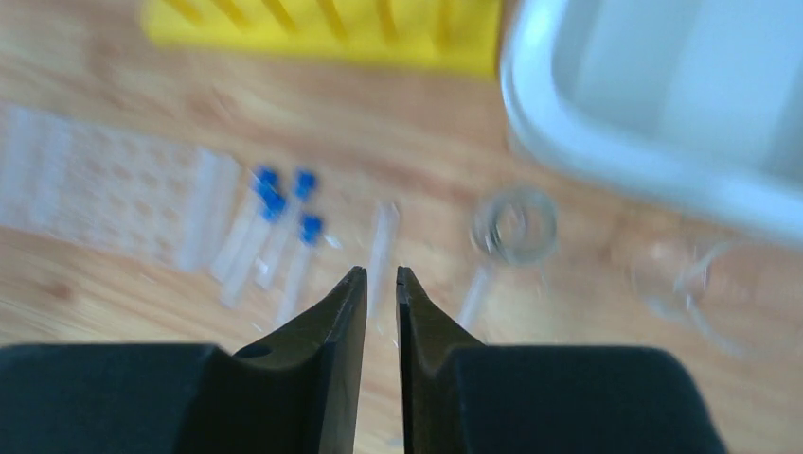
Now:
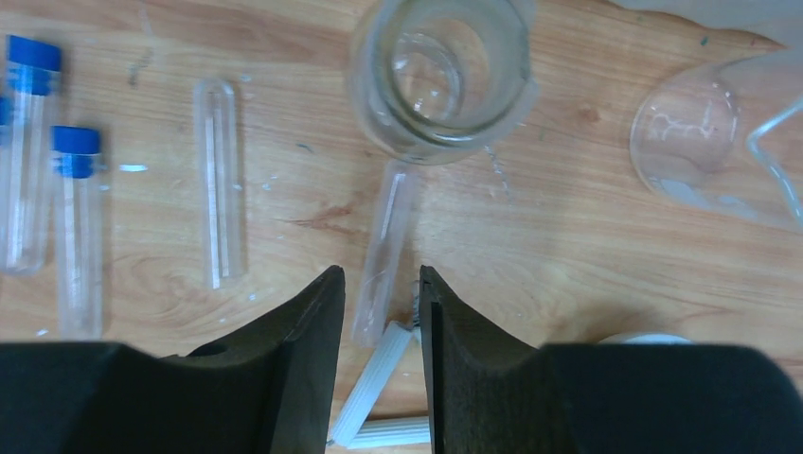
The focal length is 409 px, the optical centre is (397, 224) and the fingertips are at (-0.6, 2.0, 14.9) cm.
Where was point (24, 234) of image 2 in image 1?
[272, 270]
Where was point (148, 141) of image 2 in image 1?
[347, 230]
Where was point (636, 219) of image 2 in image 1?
[631, 324]
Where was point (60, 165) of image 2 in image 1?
[299, 235]
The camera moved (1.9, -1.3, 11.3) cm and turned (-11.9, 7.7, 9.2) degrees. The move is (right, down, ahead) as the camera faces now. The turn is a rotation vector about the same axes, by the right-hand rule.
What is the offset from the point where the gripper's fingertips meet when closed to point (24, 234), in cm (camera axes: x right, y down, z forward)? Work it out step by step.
Match in image 1: (272, 270)
Lens distortion: small
With the camera's turn undone = (272, 270) rotated by (11.9, -7.7, -9.2) degrees = (213, 210)
Parallax in x = 213 − 24 = 189 px
Pixels from centre = 213 − 397 = -184 px
Depth = (focal length × move right − pixels from centre × move ahead) ÷ parallax = (409 × 1.9 − (-184) × 11.3) ÷ 189 = (777.1 − (-2079.2)) ÷ 189 = 2856.3 ÷ 189 = 15.1 cm
Right of the camera ≈ -14.0 cm
Down from the camera ≈ 0.4 cm
Offset = (right, down, depth) − fingertips = (-14.0, 0.4, 15.1) − (-0.6, 2.0, 14.9) = (-13.4, -1.6, 0.2) cm
Between the fingers? no
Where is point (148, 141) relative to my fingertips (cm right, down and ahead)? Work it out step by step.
Match in image 1: (347, 230)
Lens distortion: small
With the camera's turn undone = (347, 230) rotated by (11.9, -7.7, -9.2) degrees = (283, 156)
Parallax in x = 283 − 148 = 135 px
Pixels from centre = 283 − 397 = -114 px
Depth = (focal length × move right − pixels from centre × move ahead) ÷ parallax = (409 × 1.9 − (-114) × 11.3) ÷ 135 = (777.1 − (-1288.2)) ÷ 135 = 2065.3 ÷ 135 = 15.3 cm
Right of the camera = (x − centre x) × depth ÷ focal length = (148 − 397) × 15.3 ÷ 409 = -9.3 cm
Down from the camera = (y − centre y) × depth ÷ focal length = (141 − 224) × 15.3 ÷ 409 = -3.1 cm
Offset = (right, down, depth) − fingertips = (-9.3, -3.1, 15.3) − (-0.6, 2.0, 14.9) = (-8.7, -5.1, 0.4) cm
Between the fingers? no
